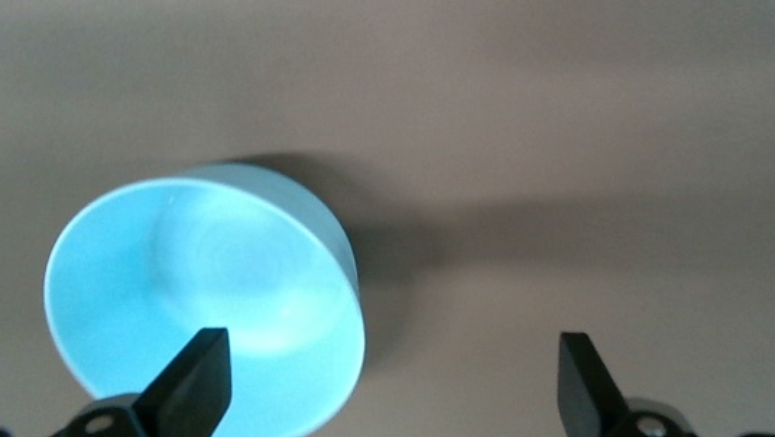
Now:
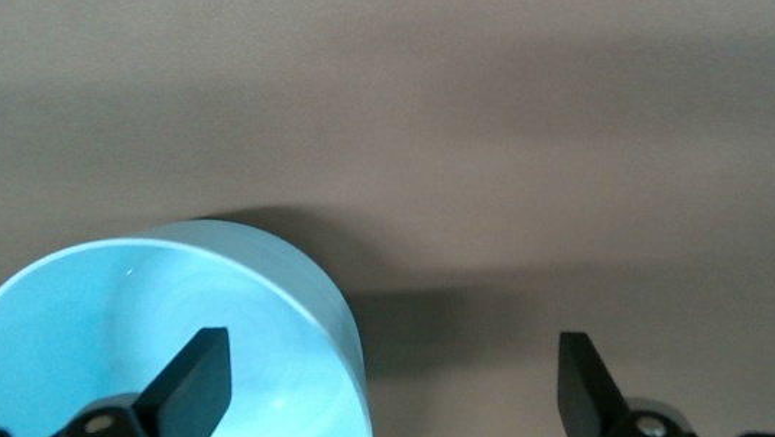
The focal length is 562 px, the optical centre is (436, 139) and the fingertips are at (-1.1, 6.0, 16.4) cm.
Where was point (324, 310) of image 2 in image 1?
[328, 238]
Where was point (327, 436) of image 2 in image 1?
[326, 336]
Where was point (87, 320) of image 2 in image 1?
[134, 245]
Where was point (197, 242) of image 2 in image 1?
[222, 179]
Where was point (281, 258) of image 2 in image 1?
[293, 195]
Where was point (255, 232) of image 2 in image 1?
[270, 173]
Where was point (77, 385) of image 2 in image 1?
[128, 296]
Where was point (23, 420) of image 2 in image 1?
[90, 324]
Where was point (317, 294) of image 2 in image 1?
[323, 225]
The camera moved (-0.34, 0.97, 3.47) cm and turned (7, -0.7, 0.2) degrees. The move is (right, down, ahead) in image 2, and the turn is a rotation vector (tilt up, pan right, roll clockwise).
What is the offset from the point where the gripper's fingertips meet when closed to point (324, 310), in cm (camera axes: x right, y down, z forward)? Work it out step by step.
In image 1: (328, 238)
Lens distortion: small
Corrected for the turn = (328, 238) rotated by (-7, 0.7, -0.2) degrees = (332, 311)
Shift in x = 332 - 324 = 8 px, too small to triangulate
Depth by eye ≈ 15.7 cm
Right of the camera = (x - centre x) * depth / focal length = (324 - 436) * 15.7 / 562 = -3.1 cm
Down from the camera = (y - centre y) * depth / focal length = (310 - 139) * 15.7 / 562 = 4.8 cm
Offset = (right, down, depth) - fingertips = (-3.1, 4.8, 15.7) - (-1.1, 6.0, 16.4) = (-2.0, -1.2, -0.7) cm
Is that point where the fingertips would close? maybe
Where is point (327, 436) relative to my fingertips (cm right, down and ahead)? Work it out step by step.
In image 1: (326, 336)
Lens distortion: small, but the shift is too small to rely on once the turn is undone
Depth by eye ≈ 18.9 cm
Right of the camera = (x - centre x) * depth / focal length = (327 - 436) * 18.9 / 562 = -3.7 cm
Down from the camera = (y - centre y) * depth / focal length = (436 - 139) * 18.9 / 562 = 10.0 cm
Offset = (right, down, depth) - fingertips = (-3.7, 10.0, 18.9) - (-1.1, 6.0, 16.4) = (-2.6, 4.0, 2.5) cm
Is that point where the fingertips would close? no
